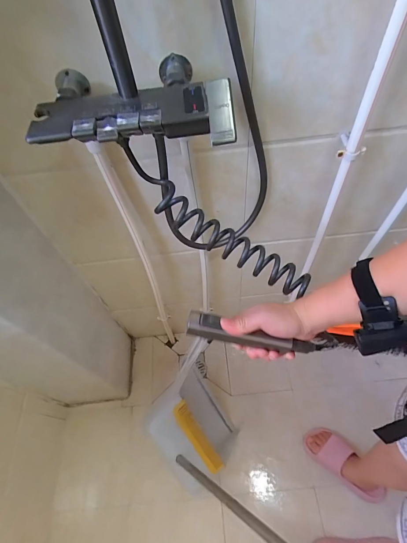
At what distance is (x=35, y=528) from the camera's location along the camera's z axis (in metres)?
0.975

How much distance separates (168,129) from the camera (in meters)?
0.381

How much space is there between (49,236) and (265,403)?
940 millimetres

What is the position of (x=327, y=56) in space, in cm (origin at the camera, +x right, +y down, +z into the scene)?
(17.7, -30.5, 44.2)

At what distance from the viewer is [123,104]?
394 mm

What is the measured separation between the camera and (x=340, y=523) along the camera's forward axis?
0.939 metres

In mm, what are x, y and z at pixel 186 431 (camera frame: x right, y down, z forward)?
(-50, 473, 921)

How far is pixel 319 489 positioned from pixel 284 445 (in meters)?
0.155

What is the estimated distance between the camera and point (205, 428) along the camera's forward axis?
1105 millimetres

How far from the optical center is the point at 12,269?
0.600m

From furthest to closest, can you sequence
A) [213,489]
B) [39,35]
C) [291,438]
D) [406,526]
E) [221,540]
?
[291,438], [221,540], [213,489], [406,526], [39,35]

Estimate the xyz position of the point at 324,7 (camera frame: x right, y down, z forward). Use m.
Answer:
(0.153, -0.334, 0.393)

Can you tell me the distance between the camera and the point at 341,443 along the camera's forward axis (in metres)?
1.024

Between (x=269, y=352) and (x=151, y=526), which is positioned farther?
(x=151, y=526)

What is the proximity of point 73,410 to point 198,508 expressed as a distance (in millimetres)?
559

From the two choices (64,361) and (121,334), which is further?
(121,334)

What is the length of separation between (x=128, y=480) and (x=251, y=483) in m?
0.419

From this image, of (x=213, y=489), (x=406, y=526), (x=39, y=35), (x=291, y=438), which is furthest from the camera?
(x=291, y=438)

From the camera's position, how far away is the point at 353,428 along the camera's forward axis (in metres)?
1.094

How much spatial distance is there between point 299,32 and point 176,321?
0.951 meters

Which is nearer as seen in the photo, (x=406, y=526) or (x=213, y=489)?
(x=406, y=526)

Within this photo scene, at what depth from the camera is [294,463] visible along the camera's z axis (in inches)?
41.49

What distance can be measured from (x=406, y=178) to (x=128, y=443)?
3.848 feet
